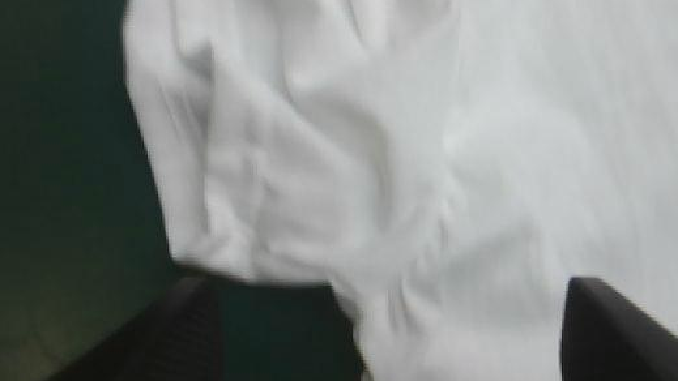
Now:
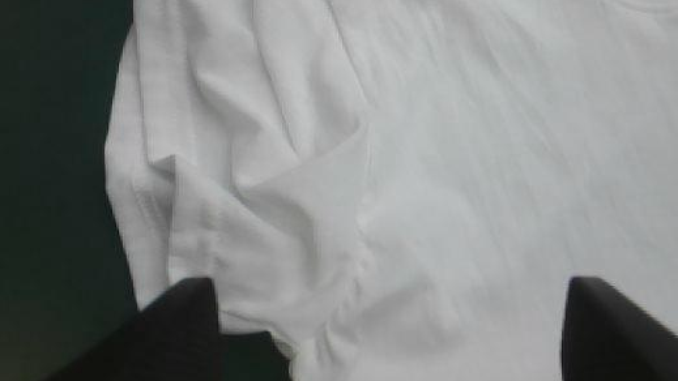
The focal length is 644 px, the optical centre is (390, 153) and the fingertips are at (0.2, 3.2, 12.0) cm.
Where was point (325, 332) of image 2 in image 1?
[401, 287]
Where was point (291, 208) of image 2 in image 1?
[360, 120]
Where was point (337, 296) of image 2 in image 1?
[416, 242]
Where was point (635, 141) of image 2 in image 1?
out of view
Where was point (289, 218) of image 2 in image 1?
[356, 134]
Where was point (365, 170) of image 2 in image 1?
[455, 72]
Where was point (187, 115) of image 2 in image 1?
out of view
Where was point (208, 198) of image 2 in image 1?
[254, 105]
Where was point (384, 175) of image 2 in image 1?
[479, 82]
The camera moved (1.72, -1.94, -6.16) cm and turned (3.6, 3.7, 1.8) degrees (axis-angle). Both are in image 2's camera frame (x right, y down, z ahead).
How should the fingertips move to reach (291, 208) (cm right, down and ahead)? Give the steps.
In image 1: (360, 120)
Lens distortion: small
Without the rotation = (360, 120) rotated by (-3.6, -3.7, -1.8) degrees = (318, 162)
Disparity in y = 162 − 208 = -46 px
Pixels from centre = 162 − 153 = 9 px
Depth = (focal length × move down − pixels from centre × move ahead) ÷ disparity = (644 × (-1.94) − 9 × (-6.16)) ÷ (-46) = (-1249.36 − (-55.44)) ÷ (-46) = -1193.92 ÷ (-46) = 26.0 cm
Right of the camera = (x − centre x) × depth ÷ focal length = (291 − 390) × 26.0 ÷ 644 = -4.0 cm
Down from the camera = (y − centre y) × depth ÷ focal length = (208 − 153) × 26.0 ÷ 644 = 2.2 cm
From the fingertips = (right, down, depth) − fingertips = (-4.0, 2.2, 26.0) − (0.2, 3.2, 12.0) = (-4.2, -1.0, 14.0) cm
Between the fingers? no
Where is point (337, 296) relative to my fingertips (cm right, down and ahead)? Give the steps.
In image 1: (416, 242)
Lens distortion: small
Without the rotation = (416, 242) rotated by (-3.6, -3.7, -1.8) degrees = (378, 283)
Disparity in x = 378 − 337 = 41 px
Pixels from centre = 378 − 390 = -12 px
Depth = (focal length × move right − pixels from centre × move ahead) ÷ disparity = (644 × 1.72 − (-12) × (-6.16)) ÷ 41 = (1107.68 − 73.92) ÷ 41 = 1033.76 ÷ 41 = 25.2 cm
Right of the camera = (x − centre x) × depth ÷ focal length = (337 − 390) × 25.2 ÷ 644 = -2.1 cm
Down from the camera = (y − centre y) × depth ÷ focal length = (296 − 153) × 25.2 ÷ 644 = 5.6 cm
From the fingertips = (right, down, depth) − fingertips = (-2.1, 5.6, 25.2) − (0.2, 3.2, 12.0) = (-2.3, 2.4, 13.2) cm
Between the fingers? no
